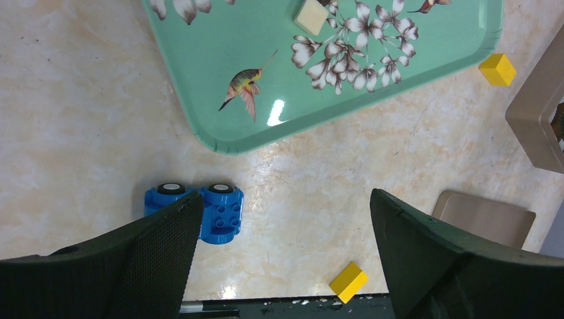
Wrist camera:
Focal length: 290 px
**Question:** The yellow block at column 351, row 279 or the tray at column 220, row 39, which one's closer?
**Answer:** tray

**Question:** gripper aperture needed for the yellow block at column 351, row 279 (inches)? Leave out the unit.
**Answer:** 1.4

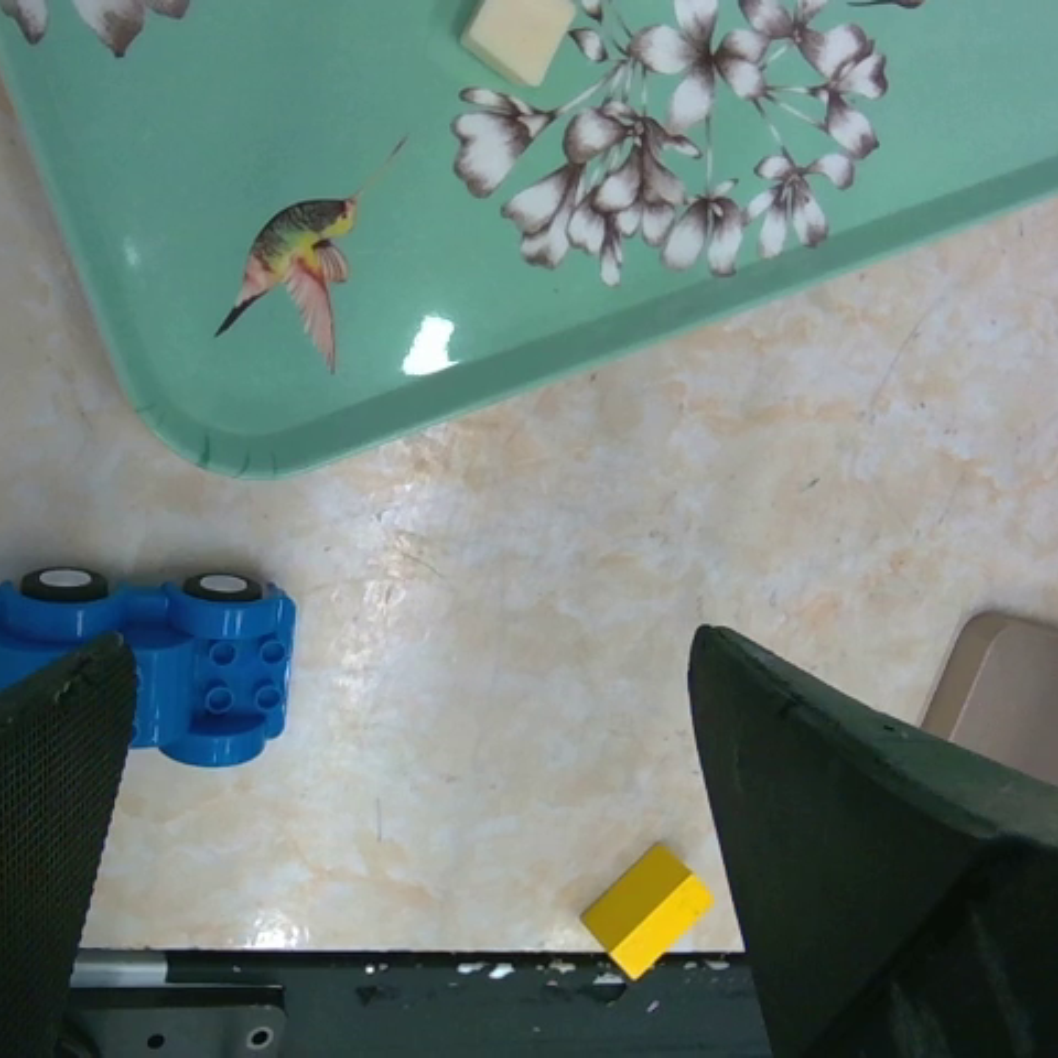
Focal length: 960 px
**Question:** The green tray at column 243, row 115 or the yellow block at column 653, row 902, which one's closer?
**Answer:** green tray

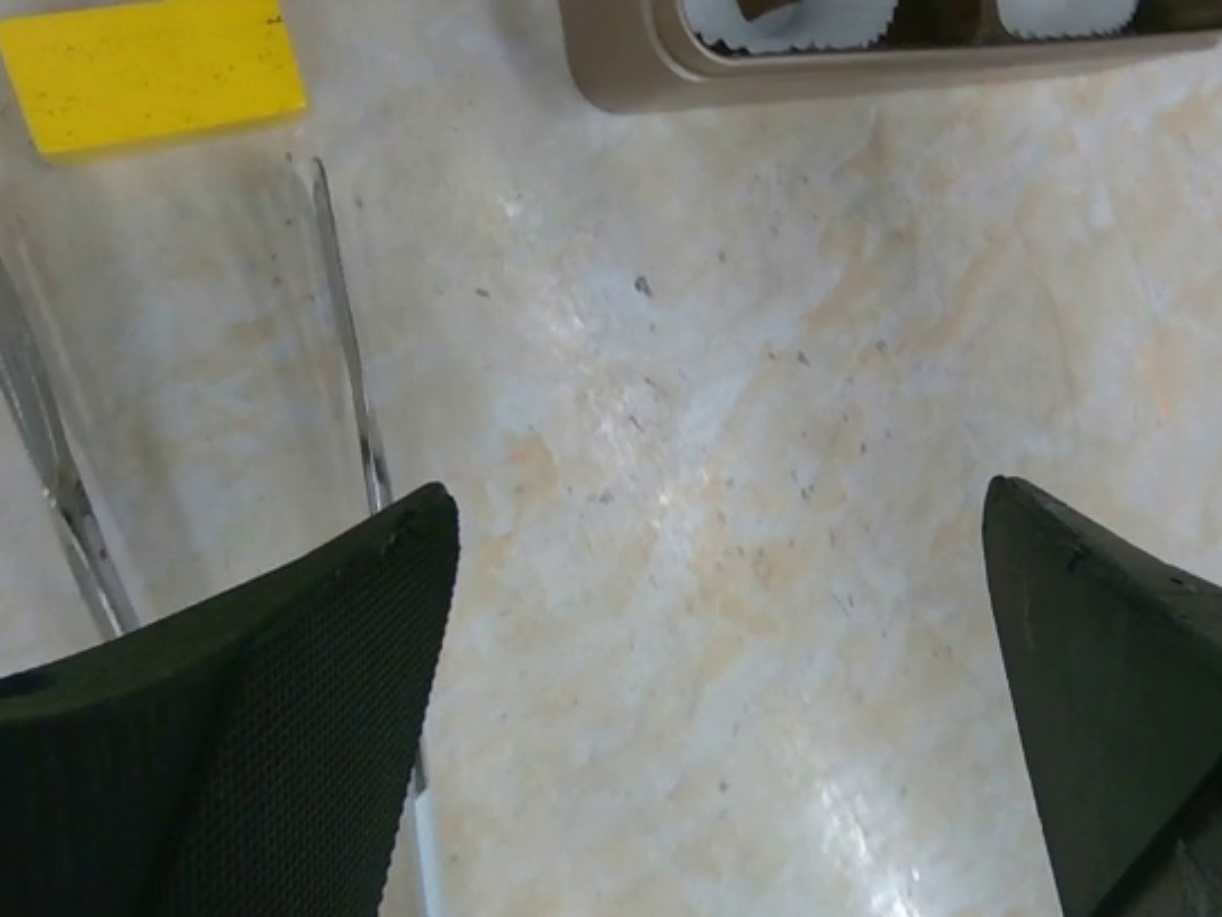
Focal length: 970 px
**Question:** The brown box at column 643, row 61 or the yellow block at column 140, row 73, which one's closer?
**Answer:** yellow block

